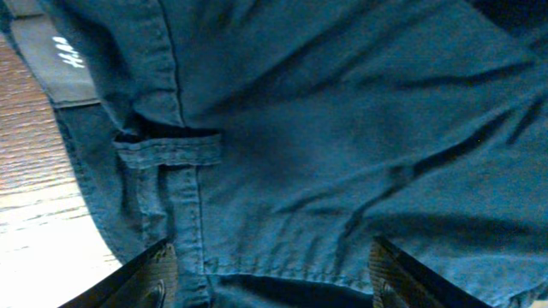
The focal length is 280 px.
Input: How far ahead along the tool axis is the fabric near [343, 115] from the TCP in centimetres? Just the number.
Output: 6.0
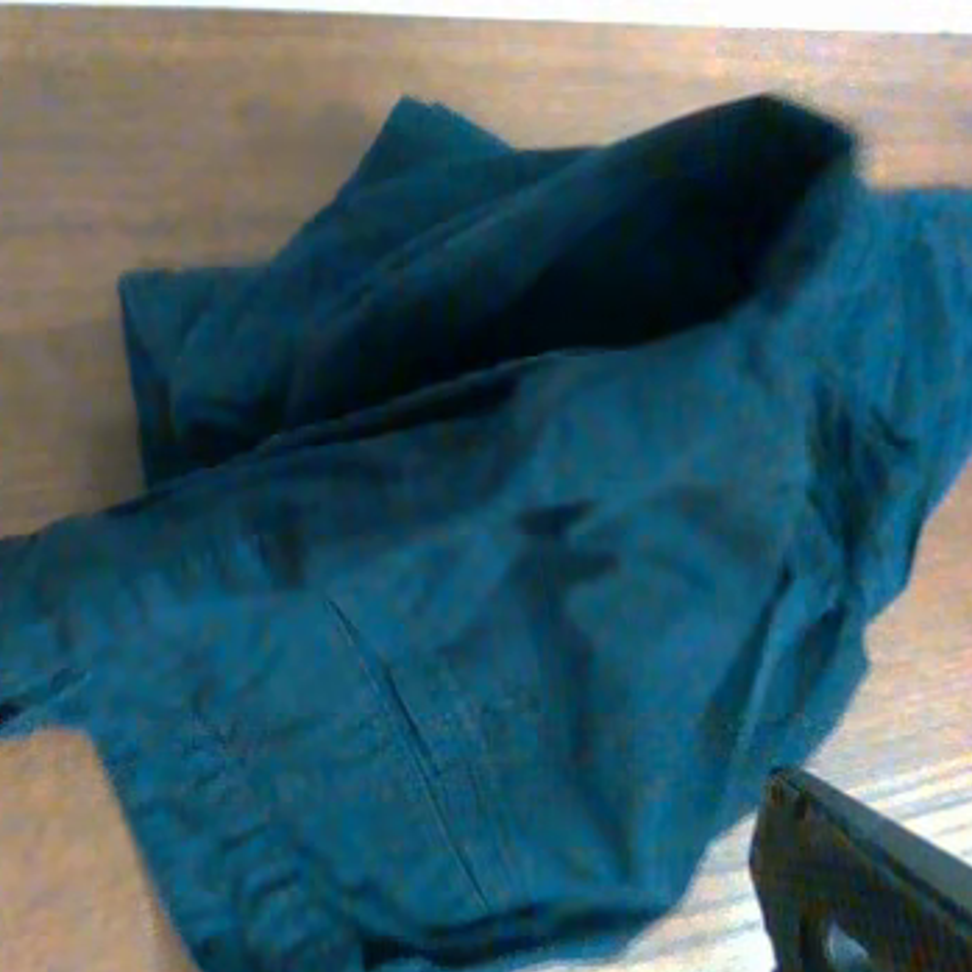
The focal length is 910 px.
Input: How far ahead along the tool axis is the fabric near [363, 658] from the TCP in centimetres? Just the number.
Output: 16.4
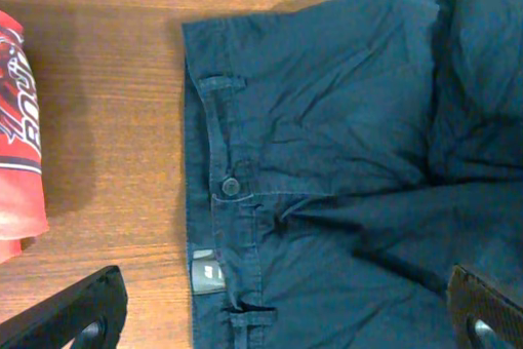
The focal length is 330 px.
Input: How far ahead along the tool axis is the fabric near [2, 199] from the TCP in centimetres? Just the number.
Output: 13.7
